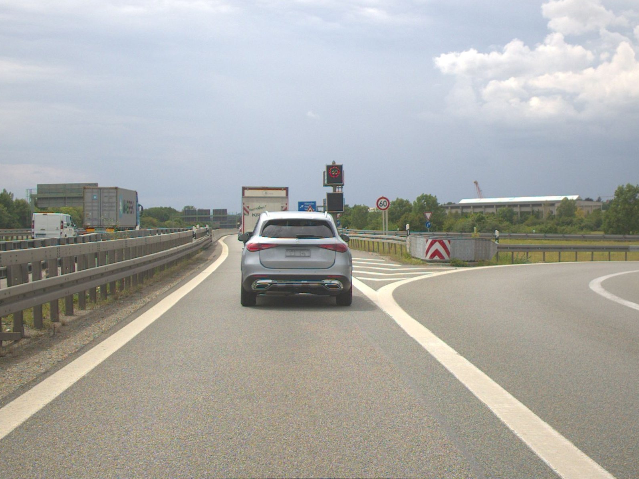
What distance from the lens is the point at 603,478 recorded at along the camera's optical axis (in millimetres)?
7948

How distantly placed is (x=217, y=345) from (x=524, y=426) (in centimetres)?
666

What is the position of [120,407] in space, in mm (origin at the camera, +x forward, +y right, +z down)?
(10819, -1578, 1321)

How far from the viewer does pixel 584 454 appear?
880cm

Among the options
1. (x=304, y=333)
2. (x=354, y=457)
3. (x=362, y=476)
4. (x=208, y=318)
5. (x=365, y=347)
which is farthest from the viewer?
(x=208, y=318)

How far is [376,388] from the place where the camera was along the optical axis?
1207cm

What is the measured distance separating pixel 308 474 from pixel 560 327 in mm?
11349

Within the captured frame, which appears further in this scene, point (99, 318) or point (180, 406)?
point (99, 318)

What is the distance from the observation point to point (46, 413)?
34.7ft

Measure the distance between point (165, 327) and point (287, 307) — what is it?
14.3ft

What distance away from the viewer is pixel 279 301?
24.5 m

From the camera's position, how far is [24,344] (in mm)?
17289

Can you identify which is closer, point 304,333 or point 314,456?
point 314,456

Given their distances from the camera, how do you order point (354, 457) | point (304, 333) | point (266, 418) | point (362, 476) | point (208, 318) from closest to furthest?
point (362, 476)
point (354, 457)
point (266, 418)
point (304, 333)
point (208, 318)

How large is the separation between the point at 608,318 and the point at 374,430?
11.8 m

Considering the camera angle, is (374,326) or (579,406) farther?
(374,326)

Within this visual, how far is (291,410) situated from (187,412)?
0.81 meters

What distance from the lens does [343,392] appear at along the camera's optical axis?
39.1 feet

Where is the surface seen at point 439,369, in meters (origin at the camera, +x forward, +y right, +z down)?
(13.62, 1.20, 1.28)

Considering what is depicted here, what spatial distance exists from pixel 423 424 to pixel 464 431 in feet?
1.60

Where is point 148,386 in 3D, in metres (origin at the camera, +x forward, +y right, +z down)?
(12.28, -1.53, 1.31)

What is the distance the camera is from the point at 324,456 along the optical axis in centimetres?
867

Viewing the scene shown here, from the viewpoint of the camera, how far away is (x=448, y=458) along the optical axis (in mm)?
8678
